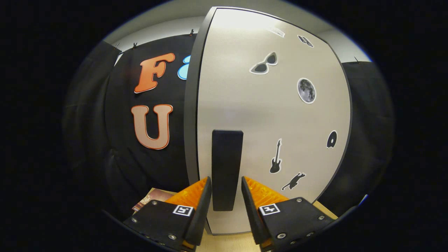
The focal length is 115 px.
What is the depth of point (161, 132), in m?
0.516
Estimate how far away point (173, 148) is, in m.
0.537
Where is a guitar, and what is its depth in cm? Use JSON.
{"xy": [275, 161], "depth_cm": 14.6}
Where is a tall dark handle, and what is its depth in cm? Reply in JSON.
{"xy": [227, 167], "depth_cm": 11.5}
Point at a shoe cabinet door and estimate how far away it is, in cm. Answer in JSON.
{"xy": [280, 119], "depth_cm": 13.3}
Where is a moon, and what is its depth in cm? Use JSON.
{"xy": [306, 90], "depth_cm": 12.8}
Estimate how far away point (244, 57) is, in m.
0.112
